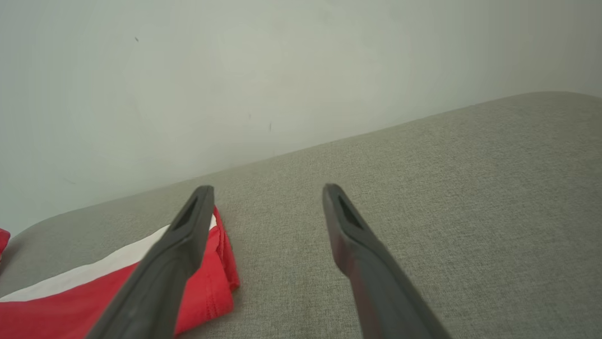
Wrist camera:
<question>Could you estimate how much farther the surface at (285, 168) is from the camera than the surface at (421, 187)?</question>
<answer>106 mm</answer>
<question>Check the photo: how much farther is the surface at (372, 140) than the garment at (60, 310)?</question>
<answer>148 mm</answer>
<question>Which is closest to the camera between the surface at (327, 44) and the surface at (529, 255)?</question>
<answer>the surface at (529, 255)</answer>
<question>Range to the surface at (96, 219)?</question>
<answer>410 mm</answer>
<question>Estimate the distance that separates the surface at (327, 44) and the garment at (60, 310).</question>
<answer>493 mm</answer>
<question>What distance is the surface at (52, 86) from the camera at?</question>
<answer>525 mm</answer>
